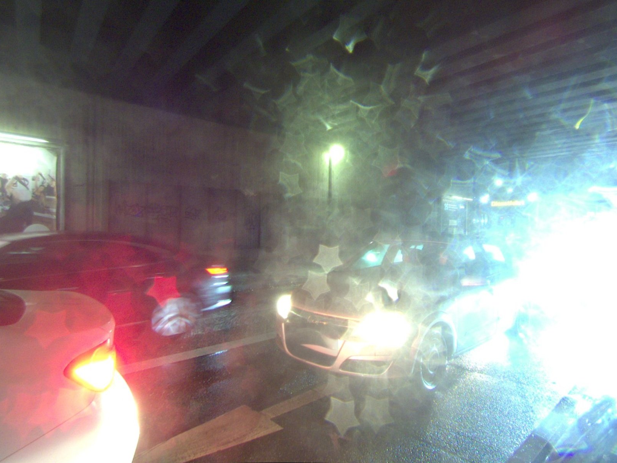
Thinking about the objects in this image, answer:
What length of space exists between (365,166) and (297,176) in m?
4.66

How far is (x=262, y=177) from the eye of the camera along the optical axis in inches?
552

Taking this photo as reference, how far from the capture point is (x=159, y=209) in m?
11.2

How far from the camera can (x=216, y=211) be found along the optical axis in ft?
41.6

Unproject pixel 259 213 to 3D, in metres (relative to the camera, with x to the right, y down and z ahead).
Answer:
(-1.81, -0.65, 13.99)

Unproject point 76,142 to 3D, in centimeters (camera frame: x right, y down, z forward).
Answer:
(-603, -222, 955)

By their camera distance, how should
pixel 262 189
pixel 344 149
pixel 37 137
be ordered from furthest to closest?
pixel 344 149 > pixel 262 189 > pixel 37 137

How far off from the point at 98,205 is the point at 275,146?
6.72 meters

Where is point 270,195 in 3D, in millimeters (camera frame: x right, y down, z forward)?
(-1427, -1300, 14313)

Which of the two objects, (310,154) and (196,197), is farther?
(310,154)

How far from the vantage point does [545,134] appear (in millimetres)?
16371

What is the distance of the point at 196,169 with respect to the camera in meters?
12.1

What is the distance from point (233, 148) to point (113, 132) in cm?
401

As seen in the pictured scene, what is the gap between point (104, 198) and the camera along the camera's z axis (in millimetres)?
10098

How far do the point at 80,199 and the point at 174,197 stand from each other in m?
2.64

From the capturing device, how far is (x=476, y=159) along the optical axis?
72.7 feet

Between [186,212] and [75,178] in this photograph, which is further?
[186,212]

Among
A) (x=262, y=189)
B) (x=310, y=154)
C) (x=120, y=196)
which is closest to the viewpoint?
(x=120, y=196)

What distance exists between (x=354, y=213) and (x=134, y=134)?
409 inches

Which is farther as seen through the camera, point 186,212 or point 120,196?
point 186,212

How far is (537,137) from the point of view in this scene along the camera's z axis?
16.7 m

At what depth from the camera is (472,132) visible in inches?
648

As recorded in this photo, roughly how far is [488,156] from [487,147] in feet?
7.28
